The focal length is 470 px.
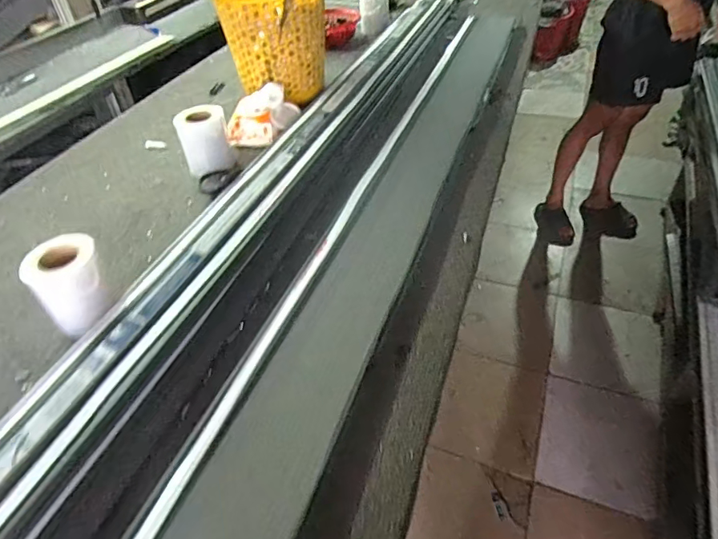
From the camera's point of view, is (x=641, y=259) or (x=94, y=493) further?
(x=641, y=259)

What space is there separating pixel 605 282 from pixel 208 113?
1.711 m

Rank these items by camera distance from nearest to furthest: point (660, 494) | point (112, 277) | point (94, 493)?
point (94, 493) → point (112, 277) → point (660, 494)

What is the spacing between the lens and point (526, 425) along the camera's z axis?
1514 mm

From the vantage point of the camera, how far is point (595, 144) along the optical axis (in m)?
2.092

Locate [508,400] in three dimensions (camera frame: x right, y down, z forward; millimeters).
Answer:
(475, 419, 1545)

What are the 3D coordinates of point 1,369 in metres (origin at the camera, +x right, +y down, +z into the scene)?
(-0.438, 0.122, 0.555)

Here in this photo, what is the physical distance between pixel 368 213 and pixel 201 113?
0.362 metres

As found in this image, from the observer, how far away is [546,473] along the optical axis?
1434 mm

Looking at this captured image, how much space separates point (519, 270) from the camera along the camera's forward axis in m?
2.016

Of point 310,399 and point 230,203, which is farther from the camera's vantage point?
point 230,203

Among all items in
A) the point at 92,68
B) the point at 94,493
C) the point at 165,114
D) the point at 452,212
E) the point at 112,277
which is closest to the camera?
the point at 94,493

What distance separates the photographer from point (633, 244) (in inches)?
81.45

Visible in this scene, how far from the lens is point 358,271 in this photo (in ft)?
2.057

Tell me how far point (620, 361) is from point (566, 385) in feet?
0.784

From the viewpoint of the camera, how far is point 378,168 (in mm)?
809

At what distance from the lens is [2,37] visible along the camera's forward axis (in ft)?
5.165

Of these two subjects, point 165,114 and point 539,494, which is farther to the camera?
point 539,494

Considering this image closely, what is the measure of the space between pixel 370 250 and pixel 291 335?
0.601 ft

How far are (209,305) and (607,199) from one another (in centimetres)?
211.4

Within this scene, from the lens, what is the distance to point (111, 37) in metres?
1.818

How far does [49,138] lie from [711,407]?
1975 millimetres

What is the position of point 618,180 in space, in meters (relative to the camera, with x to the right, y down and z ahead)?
(1.154, -0.397, 2.187)
